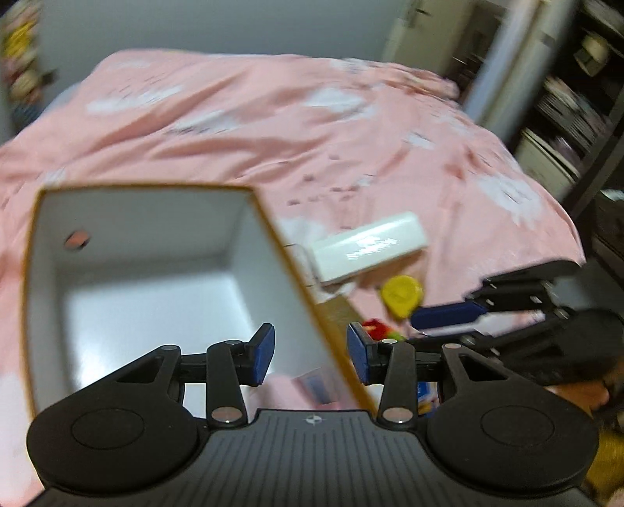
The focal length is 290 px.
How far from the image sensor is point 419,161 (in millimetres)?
597

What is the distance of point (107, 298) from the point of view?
0.241m

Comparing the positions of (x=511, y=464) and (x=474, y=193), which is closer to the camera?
(x=511, y=464)

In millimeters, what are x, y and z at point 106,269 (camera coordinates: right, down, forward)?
(-218, 8, 252)

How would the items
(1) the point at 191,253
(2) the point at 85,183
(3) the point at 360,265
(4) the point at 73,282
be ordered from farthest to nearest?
1. (3) the point at 360,265
2. (1) the point at 191,253
3. (4) the point at 73,282
4. (2) the point at 85,183

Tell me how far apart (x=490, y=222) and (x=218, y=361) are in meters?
0.441

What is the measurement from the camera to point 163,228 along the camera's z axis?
10.20 inches

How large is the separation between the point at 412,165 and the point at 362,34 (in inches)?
68.37

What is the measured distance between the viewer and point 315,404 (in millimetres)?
206

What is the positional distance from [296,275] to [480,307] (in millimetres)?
152

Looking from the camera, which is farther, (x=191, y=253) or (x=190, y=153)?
(x=190, y=153)

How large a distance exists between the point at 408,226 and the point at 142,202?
1.067ft

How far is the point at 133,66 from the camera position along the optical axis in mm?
624

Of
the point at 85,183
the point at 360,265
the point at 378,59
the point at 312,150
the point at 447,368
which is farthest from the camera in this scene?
the point at 378,59

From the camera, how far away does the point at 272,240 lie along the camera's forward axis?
27.4 cm

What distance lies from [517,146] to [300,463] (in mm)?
2518

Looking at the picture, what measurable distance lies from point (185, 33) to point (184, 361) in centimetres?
196.6

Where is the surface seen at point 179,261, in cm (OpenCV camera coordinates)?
(-15.4, 0.0, 31.1)

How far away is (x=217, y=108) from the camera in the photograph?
1.612ft

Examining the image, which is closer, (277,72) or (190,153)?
(190,153)

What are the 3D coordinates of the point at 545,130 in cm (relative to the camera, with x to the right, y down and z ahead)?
(172.3, -97.4, 148.4)

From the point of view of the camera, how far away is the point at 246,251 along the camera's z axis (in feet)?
1.035

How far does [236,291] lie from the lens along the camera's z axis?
331 millimetres
